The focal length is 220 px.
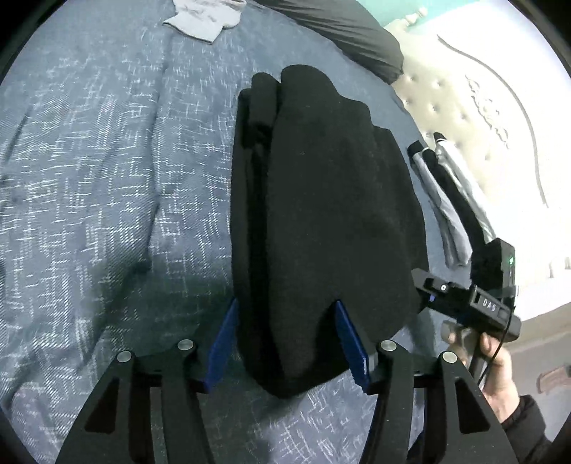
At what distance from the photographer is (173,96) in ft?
0.430

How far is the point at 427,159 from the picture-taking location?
1.561 ft

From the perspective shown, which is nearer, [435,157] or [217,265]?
[217,265]

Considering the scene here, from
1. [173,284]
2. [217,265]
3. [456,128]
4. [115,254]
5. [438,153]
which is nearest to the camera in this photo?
[115,254]

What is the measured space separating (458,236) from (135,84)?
62.7cm

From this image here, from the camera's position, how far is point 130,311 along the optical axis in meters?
0.090

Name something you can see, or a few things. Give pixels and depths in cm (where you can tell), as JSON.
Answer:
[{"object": "black fleece garment", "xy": [321, 221]}, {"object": "grey-and-black garment", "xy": [443, 200], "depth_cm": 44.5}, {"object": "white crosshatch weave", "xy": [107, 186], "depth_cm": 9.1}]

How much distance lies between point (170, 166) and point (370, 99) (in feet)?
2.108

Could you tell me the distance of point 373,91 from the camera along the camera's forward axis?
58.1 centimetres

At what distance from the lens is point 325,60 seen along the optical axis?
42.4 cm

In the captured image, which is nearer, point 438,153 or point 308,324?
point 308,324

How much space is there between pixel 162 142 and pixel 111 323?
11.6cm

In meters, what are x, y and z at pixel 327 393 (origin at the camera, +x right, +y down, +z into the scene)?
(0.034, 0.123, 0.148)

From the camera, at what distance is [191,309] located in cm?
11.3

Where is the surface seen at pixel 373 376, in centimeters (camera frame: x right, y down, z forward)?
(3.1, 4.6, 6.3)

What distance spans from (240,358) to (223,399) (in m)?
0.029

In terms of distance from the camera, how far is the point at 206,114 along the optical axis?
149 millimetres

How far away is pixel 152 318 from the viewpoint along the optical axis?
0.319ft
